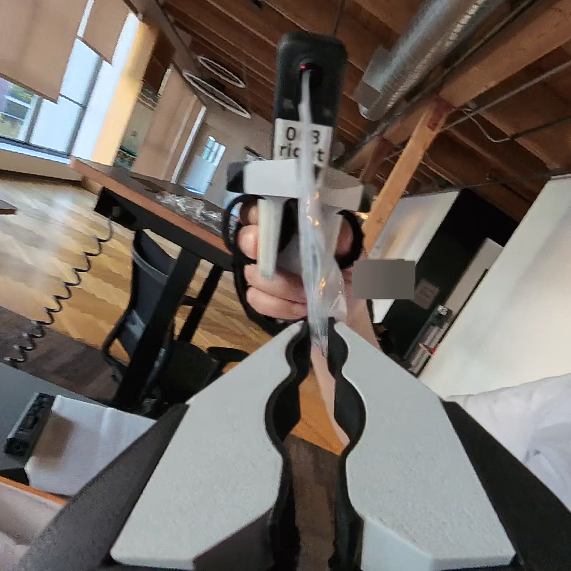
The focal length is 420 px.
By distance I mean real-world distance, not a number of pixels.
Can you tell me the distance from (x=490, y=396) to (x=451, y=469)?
16.59 inches

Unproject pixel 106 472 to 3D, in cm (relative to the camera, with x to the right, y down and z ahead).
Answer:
(-3.4, 3.7, 7.7)

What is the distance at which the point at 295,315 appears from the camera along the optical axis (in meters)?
0.28

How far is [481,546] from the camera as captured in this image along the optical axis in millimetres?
56

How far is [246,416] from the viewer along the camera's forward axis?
3.51 inches

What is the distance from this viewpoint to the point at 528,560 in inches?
2.10

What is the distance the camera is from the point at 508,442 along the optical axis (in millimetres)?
372

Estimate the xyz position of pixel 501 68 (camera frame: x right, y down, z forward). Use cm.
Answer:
(152.8, -143.8, 310.8)

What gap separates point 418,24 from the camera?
3.08 meters

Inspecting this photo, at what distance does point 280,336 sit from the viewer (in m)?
0.12

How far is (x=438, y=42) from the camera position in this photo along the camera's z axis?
3006mm

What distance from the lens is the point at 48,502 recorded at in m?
0.61

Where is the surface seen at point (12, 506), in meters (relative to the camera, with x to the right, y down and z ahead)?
(-0.398, 0.332, 0.597)
